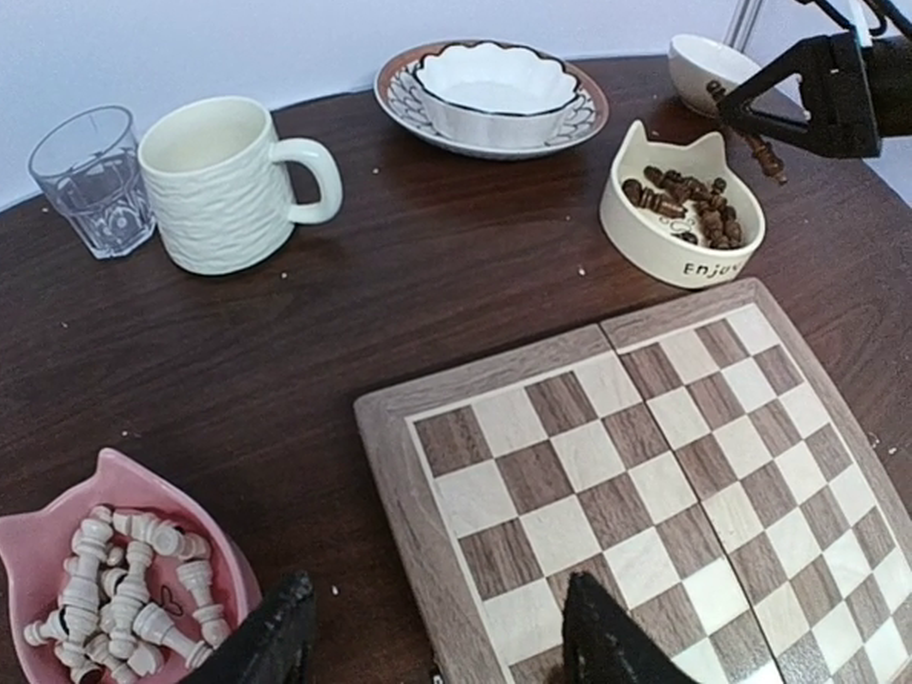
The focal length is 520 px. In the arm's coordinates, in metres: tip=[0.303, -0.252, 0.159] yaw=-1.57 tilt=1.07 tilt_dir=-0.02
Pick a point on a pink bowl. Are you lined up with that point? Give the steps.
Pink bowl: at (31, 542)
Spot straight below the gripper: (428, 635)
Error right in the image ≈ -0.190 m
Error up in the image ≈ 0.013 m
Image right, in the arm's axes = (cos(yaw), sin(yaw)) = (cos(-1.57), sin(-1.57)) = (0.001, -1.000)
Image up, in the arm's axes = (-sin(yaw), cos(yaw)) = (1.000, 0.001)
Move = error right * image right + error up * image up = -0.190 * (0.001, -1.000) + 0.013 * (1.000, 0.001) = (0.013, 0.190) m
Target = tip + move = (0.303, -0.252) + (0.013, 0.190) = (0.316, -0.062) m
Distance to move = sqrt(0.013^2 + 0.190^2) = 0.190 m
Lined up (within 0.02 m)? 0.190 >= 0.02, so no
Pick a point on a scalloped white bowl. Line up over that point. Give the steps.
Scalloped white bowl: at (505, 97)
Spot straight below the gripper: (428, 635)
Error right in the image ≈ 0.062 m
Error up in the image ≈ 0.426 m
Image right, in the arm's axes = (cos(yaw), sin(yaw)) = (cos(-1.57), sin(-1.57)) = (0.001, -1.000)
Image up, in the arm's axes = (-sin(yaw), cos(yaw)) = (1.000, 0.001)
Move = error right * image right + error up * image up = 0.062 * (0.001, -1.000) + 0.426 * (1.000, 0.001) = (0.426, -0.062) m
Target = tip + move = (0.303, -0.252) + (0.426, -0.062) = (0.729, -0.314) m
Distance to move = sqrt(0.426^2 + (-0.062)^2) = 0.430 m
Already lined up (within 0.02 m)? 0.430 >= 0.02, so no
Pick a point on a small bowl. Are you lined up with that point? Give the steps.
Small bowl: at (641, 232)
Spot straight below the gripper: (428, 635)
Error right in the image ≈ 0.140 m
Error up in the image ≈ 0.239 m
Image right, in the arm's axes = (cos(yaw), sin(yaw)) = (cos(-1.57), sin(-1.57)) = (0.001, -1.000)
Image up, in the arm's axes = (-sin(yaw), cos(yaw)) = (1.000, 0.001)
Move = error right * image right + error up * image up = 0.140 * (0.001, -1.000) + 0.239 * (1.000, 0.001) = (0.239, -0.140) m
Target = tip + move = (0.303, -0.252) + (0.239, -0.140) = (0.542, -0.392) m
Distance to move = sqrt(0.239^2 + (-0.140)^2) = 0.277 m
Lined up (within 0.02 m)? 0.277 >= 0.02, so no
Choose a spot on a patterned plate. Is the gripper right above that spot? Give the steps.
Patterned plate: at (396, 86)
Spot straight below the gripper: (428, 635)
Error right in the image ≈ -0.036 m
Error up in the image ≈ 0.399 m
Image right, in the arm's axes = (cos(yaw), sin(yaw)) = (cos(-1.57), sin(-1.57)) = (0.001, -1.000)
Image up, in the arm's axes = (-sin(yaw), cos(yaw)) = (1.000, 0.001)
Move = error right * image right + error up * image up = -0.036 * (0.001, -1.000) + 0.399 * (1.000, 0.001) = (0.399, 0.036) m
Target = tip + move = (0.303, -0.252) + (0.399, 0.036) = (0.702, -0.216) m
Distance to move = sqrt(0.399^2 + 0.036^2) = 0.401 m
Lined up (within 0.02 m)? 0.401 >= 0.02, so no
